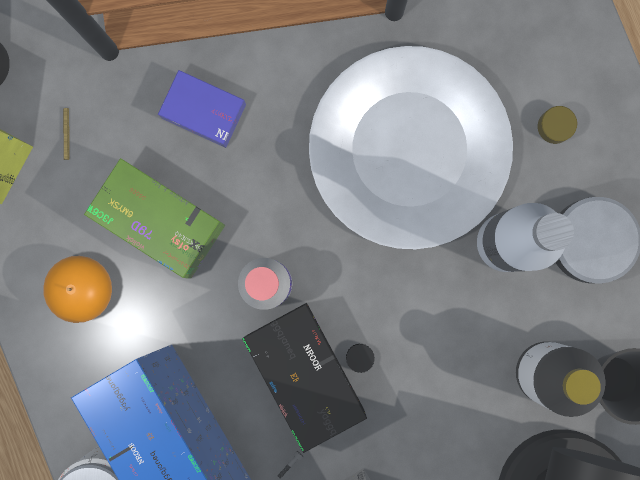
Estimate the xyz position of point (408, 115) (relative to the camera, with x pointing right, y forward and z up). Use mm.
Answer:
(89, 1106, 126)

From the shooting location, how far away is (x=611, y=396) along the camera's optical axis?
1095 millimetres

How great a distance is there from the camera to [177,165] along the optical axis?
1.109m

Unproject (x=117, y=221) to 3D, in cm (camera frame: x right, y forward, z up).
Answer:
(-19.2, 103.9, 1.8)

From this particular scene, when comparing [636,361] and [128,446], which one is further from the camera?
[636,361]

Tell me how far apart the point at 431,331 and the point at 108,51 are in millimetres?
424

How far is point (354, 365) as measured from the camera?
3.568ft

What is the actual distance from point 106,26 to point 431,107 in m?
0.338

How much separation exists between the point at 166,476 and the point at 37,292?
0.303 m

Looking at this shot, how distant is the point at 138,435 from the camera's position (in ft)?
2.915

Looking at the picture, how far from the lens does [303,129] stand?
1.110 m

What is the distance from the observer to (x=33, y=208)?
3.633 ft

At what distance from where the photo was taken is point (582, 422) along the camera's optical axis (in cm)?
109.8

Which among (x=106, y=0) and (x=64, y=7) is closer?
(x=64, y=7)

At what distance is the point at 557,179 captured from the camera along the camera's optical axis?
3.633 feet

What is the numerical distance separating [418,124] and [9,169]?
16.04 inches

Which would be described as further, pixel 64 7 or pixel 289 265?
pixel 289 265
